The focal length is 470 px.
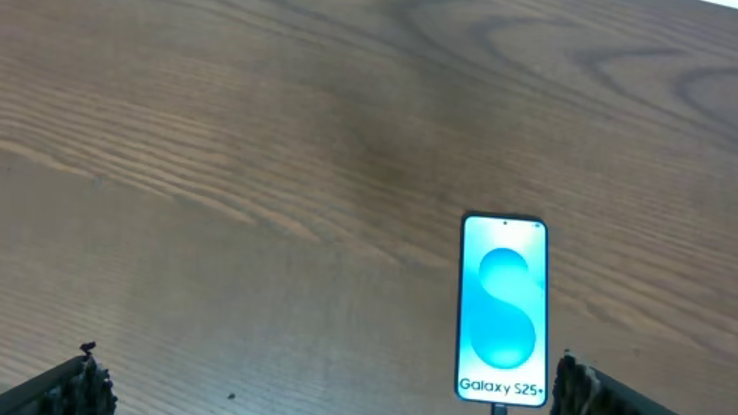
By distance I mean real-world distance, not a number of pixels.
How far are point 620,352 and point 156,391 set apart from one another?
0.395 m

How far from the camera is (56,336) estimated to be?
1.244ft

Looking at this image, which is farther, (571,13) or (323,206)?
(571,13)

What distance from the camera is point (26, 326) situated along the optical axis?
0.380 meters

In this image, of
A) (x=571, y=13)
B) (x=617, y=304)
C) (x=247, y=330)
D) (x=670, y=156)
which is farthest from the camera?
(x=571, y=13)

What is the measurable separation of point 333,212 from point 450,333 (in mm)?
147

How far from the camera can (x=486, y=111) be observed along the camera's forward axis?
462mm

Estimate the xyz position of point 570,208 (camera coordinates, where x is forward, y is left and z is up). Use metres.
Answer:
(0.441, -0.183, -0.001)

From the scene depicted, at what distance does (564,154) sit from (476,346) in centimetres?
19.9

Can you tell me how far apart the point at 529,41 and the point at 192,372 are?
447 mm

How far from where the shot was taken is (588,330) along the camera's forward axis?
1.349 feet

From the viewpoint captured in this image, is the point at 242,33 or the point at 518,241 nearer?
the point at 518,241

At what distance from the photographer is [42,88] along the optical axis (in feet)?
1.444

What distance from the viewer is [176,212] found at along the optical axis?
0.416m

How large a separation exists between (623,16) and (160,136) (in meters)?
0.478

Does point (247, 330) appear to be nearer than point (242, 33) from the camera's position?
Yes

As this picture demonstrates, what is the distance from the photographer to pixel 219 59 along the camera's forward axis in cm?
46.0

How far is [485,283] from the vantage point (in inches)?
16.11

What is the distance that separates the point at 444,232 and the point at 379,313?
9.3cm

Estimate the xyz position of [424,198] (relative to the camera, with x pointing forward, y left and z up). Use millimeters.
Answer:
(435, -50, 8)

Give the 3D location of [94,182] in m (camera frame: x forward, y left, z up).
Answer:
(0.418, 0.256, 0.024)

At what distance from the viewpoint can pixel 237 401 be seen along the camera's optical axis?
376mm

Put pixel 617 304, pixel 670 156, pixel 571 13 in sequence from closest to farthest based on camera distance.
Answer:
pixel 617 304, pixel 670 156, pixel 571 13
